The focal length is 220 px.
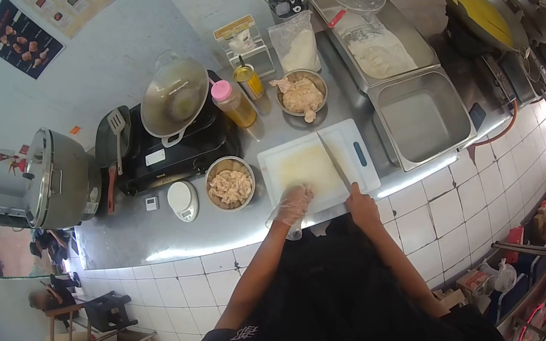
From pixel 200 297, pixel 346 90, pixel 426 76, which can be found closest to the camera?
pixel 426 76

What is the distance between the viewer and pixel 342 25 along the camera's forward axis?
2.462ft

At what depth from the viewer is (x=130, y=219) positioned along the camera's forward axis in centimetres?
82.6

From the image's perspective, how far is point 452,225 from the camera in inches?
47.24

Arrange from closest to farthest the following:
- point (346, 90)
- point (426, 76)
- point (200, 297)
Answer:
point (426, 76) < point (346, 90) < point (200, 297)

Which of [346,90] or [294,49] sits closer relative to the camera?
[294,49]

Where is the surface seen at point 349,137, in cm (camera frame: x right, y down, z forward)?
(24.9, -10.4, 68.3)

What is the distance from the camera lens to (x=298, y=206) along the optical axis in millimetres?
572

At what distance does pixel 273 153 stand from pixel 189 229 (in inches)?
16.49

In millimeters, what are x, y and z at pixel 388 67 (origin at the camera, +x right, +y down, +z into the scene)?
(420, -366, 658)

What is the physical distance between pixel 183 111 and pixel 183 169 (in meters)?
0.203

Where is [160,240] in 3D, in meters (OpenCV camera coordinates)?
(-0.454, 0.294, 0.786)

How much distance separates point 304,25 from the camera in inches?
22.78

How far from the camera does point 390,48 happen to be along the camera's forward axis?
656 millimetres

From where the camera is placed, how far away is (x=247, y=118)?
73.5cm

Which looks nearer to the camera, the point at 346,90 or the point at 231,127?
the point at 231,127

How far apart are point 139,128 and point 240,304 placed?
74.4 cm

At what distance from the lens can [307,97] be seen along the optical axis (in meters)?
0.707

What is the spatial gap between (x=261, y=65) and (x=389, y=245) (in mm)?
894

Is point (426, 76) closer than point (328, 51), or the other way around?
point (426, 76)

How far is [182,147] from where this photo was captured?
73.0cm

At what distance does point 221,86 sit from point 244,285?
1.667 feet

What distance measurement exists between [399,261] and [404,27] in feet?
2.933
